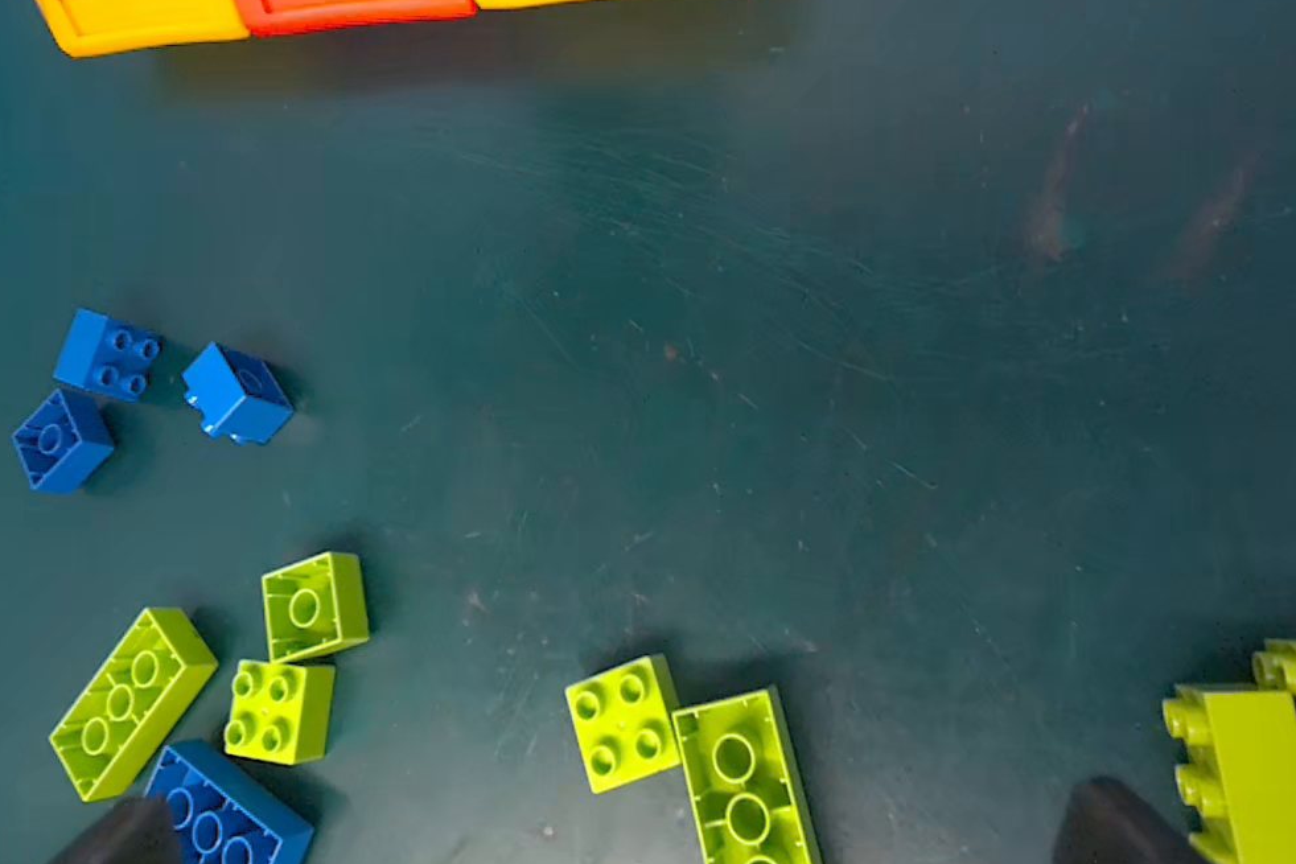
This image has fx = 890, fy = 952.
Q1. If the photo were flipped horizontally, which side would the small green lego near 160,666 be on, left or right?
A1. Right

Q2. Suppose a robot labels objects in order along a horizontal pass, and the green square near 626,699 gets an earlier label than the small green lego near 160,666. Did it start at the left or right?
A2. Right

